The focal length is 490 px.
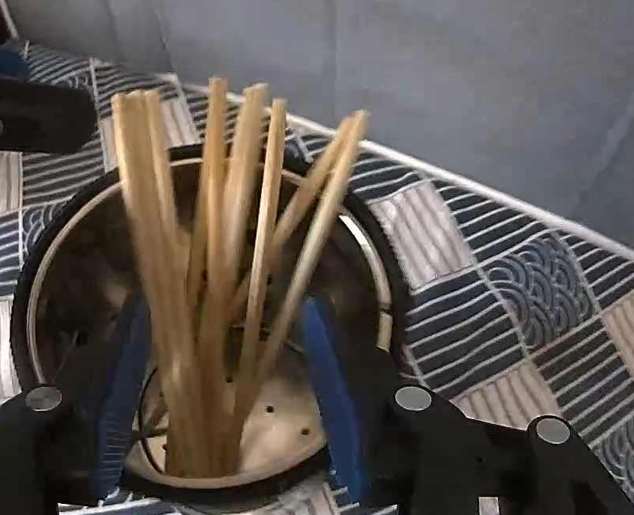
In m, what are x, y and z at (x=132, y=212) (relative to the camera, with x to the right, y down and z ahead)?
(-0.055, -0.013, 0.139)

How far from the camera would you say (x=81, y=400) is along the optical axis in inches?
3.01

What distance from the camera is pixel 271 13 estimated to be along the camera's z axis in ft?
0.964

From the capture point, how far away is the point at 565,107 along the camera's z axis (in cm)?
25.8

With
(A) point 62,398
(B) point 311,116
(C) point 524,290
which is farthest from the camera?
(B) point 311,116

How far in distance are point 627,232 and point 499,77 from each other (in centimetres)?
15.9

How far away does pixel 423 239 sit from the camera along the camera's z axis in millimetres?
326

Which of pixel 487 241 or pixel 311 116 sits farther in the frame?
pixel 311 116

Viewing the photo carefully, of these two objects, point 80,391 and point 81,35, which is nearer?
point 80,391

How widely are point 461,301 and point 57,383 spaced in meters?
0.265

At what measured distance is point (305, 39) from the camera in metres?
0.302

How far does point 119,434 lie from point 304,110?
31.5 cm

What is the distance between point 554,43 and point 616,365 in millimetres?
210

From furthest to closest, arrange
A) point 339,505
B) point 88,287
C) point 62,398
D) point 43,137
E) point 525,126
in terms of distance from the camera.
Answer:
1. point 525,126
2. point 339,505
3. point 88,287
4. point 43,137
5. point 62,398

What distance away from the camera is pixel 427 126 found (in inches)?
12.68

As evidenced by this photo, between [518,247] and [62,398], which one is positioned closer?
[62,398]

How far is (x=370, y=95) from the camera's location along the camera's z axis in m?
0.321

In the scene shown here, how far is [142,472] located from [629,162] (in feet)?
1.016

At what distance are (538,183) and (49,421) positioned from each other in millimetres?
327

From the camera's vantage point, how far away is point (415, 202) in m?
0.341

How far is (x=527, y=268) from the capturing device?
31.5 centimetres

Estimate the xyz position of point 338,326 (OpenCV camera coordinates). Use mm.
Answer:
(5, 15, 106)

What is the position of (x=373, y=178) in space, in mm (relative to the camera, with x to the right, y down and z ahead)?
(41, -56, 349)
